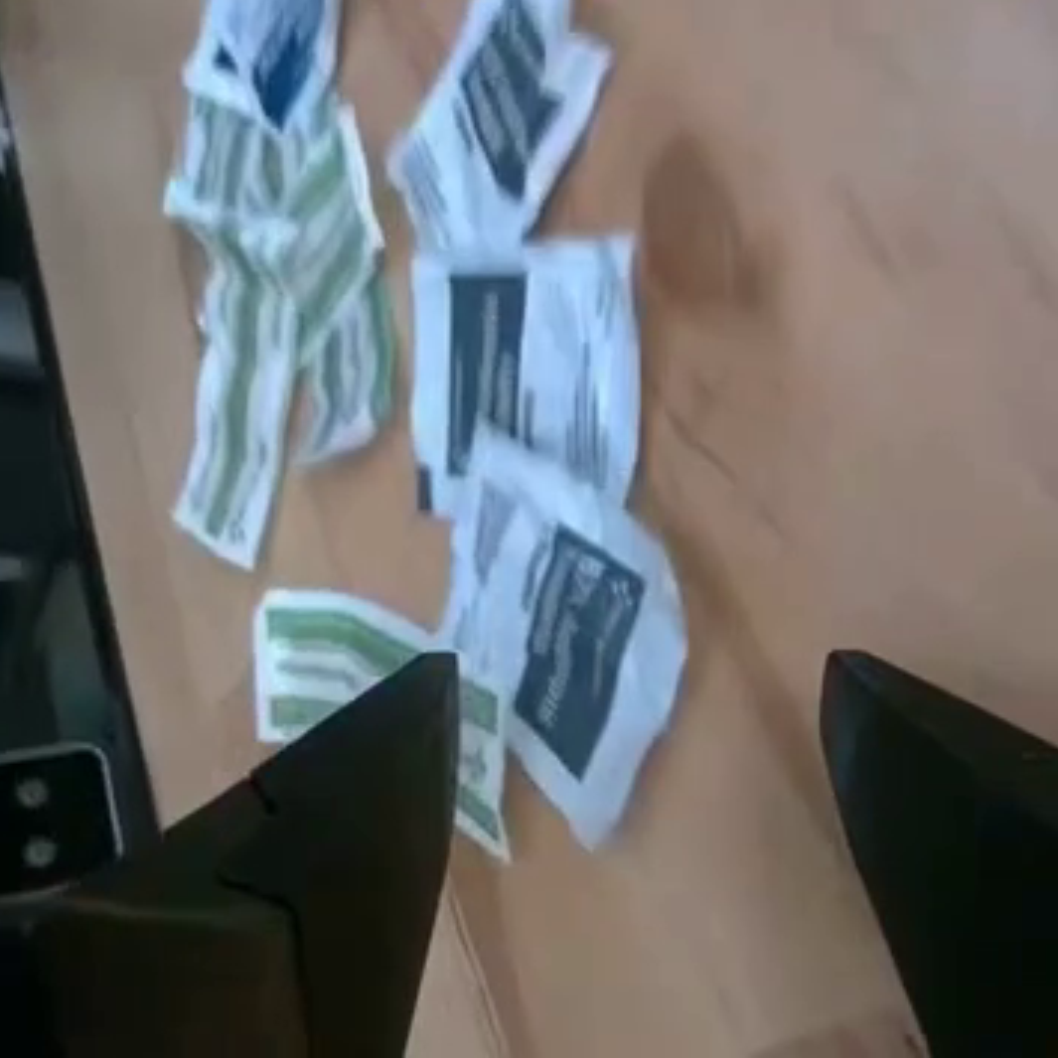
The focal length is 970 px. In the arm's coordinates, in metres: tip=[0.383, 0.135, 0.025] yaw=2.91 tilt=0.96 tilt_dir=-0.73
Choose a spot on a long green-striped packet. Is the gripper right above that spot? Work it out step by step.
Long green-striped packet: at (338, 642)
Going straight down, the gripper lands at: (799, 669)
Gap right in the picture ≈ -0.114 m
Gap up in the picture ≈ -0.003 m
Picture right, in the arm's axes = (cos(yaw), sin(yaw)) = (cos(2.91), sin(2.91)) = (-0.973, 0.230)
Picture up, in the arm's axes = (-sin(yaw), cos(yaw)) = (-0.230, -0.973)
Move = gap right × picture right + gap up × picture up = -0.114 × (-0.973, 0.230) + (-0.003) × (-0.230, -0.973) = (0.112, -0.023) m
New position = tip + move = (0.383, 0.135) + (0.112, -0.023) = (0.495, 0.112) m
Distance to move = √(0.112² + (-0.023)²) = 0.114 m
Lined up (within 0.02 m)? 0.114 ≥ 0.02, so no
